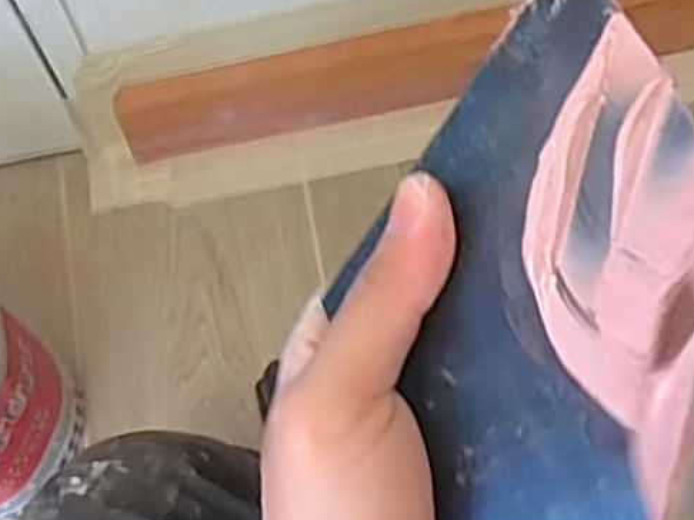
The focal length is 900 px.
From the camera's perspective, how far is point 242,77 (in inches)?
27.20

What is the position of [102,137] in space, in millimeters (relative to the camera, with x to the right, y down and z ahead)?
(-196, -98, 714)

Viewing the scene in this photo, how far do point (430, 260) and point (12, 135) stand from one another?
0.56m

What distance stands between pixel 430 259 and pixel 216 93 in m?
0.51

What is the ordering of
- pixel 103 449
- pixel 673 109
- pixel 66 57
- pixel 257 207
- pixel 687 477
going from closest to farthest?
pixel 687 477
pixel 673 109
pixel 103 449
pixel 66 57
pixel 257 207

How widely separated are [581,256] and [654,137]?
2.8 cm

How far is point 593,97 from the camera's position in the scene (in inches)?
8.26

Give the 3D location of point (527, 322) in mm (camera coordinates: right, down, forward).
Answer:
(41, 15, 213)

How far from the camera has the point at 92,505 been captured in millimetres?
412

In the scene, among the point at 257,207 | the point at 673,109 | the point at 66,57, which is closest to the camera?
the point at 673,109

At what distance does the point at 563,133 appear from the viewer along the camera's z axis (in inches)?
8.30

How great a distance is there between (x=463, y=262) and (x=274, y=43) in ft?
1.55

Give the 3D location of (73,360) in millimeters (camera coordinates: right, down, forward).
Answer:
(-209, 77, 670)

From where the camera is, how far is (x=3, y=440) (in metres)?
0.52

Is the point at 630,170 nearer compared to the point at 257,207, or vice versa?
the point at 630,170

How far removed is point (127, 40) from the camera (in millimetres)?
627

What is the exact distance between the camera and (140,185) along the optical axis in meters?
0.72

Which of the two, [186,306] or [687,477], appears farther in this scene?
[186,306]

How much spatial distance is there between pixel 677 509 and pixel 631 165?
0.08 metres

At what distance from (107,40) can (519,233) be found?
1.568 feet

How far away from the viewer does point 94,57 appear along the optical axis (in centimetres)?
63.3

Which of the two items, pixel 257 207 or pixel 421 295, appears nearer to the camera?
pixel 421 295

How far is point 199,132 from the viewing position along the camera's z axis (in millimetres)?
728
